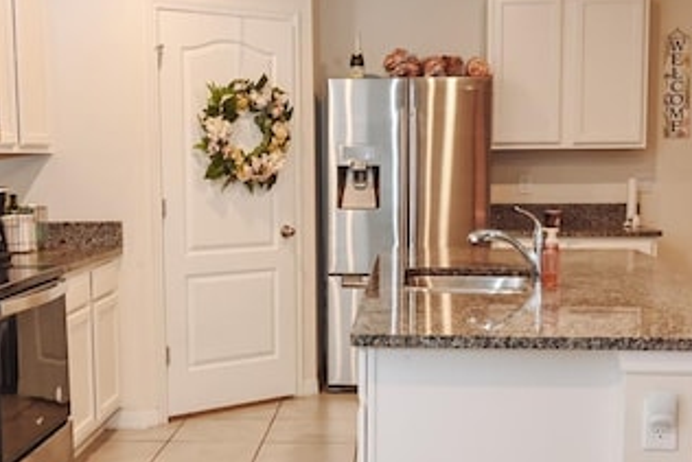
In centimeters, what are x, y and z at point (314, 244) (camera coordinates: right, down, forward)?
(-17, 7, 476)

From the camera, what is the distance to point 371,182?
4.64 metres

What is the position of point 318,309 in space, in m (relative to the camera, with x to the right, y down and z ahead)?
(-0.16, 0.44, 5.03)

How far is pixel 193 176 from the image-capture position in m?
4.25

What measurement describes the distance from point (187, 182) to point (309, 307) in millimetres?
993

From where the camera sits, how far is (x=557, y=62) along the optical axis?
5.05 meters

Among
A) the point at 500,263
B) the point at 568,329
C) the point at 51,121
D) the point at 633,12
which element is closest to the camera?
the point at 568,329

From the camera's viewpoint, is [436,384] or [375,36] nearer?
[436,384]

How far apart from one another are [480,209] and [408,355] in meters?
2.69

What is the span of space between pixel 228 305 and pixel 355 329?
240 cm

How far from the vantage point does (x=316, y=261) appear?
4.85 m

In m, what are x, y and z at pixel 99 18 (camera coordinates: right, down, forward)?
(-1.12, -0.97, 3.98)

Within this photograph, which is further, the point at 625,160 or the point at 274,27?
the point at 625,160

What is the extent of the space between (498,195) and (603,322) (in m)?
3.25

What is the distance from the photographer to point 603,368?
2096 millimetres

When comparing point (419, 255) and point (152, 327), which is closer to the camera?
point (419, 255)

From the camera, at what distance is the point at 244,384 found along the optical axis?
14.7 ft

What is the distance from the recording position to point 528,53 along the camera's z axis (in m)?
5.03

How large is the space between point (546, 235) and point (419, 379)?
0.88m

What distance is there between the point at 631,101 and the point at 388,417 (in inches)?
138

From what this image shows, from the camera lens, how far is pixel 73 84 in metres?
4.01

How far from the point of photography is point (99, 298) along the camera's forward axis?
3772 mm

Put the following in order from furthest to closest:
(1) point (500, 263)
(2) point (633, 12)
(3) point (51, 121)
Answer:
(2) point (633, 12)
(3) point (51, 121)
(1) point (500, 263)
